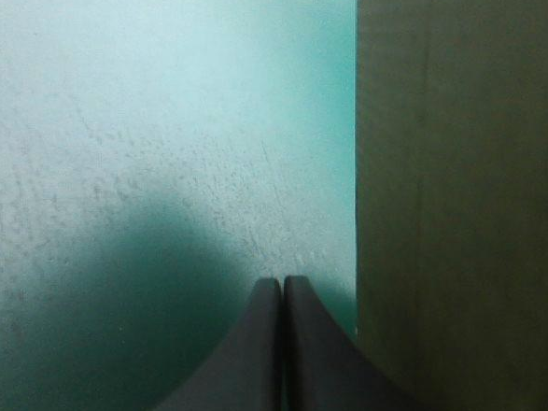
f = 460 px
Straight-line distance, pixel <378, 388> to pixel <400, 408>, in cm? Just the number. 0.6
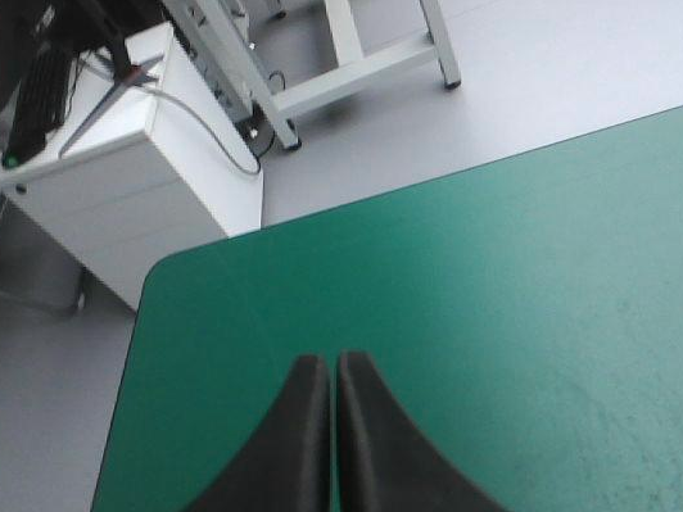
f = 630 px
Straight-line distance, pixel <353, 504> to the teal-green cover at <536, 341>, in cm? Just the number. 42.1
